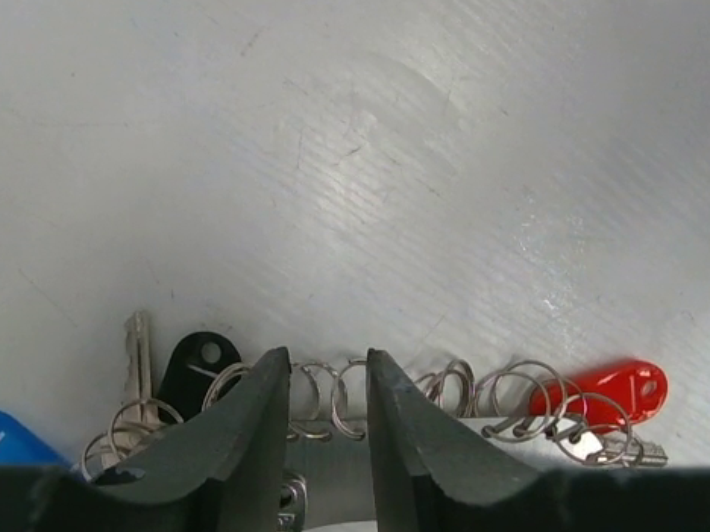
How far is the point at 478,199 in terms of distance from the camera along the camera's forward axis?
187 millimetres

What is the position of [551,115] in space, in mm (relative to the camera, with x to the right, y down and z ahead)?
(61, -47, 190)

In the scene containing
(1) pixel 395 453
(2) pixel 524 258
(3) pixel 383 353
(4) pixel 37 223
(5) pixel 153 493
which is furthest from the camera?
(2) pixel 524 258

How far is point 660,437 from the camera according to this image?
0.199 metres

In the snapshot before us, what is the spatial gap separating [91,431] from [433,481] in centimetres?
13.7

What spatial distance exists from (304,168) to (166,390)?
0.077 m

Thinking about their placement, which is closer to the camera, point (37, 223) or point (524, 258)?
point (37, 223)

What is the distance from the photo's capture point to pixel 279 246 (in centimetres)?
17.8

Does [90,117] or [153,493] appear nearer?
[153,493]

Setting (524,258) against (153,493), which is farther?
(524,258)

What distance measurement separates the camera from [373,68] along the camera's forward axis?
0.181m

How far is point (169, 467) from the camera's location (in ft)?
0.243

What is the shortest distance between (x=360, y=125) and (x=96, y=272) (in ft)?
0.292

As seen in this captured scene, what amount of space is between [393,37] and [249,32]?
0.043m

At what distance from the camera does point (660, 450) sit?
0.650 ft

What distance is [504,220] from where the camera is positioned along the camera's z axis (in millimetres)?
189

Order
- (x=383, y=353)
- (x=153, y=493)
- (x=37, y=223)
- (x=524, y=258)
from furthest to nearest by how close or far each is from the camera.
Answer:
(x=524, y=258)
(x=37, y=223)
(x=383, y=353)
(x=153, y=493)

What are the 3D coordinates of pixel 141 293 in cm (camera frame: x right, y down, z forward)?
(-6.3, 0.8, 17.3)

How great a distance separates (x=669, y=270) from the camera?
0.198 metres

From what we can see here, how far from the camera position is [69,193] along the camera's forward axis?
169 millimetres

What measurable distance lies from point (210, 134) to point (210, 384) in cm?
7.3

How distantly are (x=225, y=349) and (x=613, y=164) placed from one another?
135 mm

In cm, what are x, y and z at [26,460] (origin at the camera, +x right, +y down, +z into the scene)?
(-9.6, 5.7, 16.7)
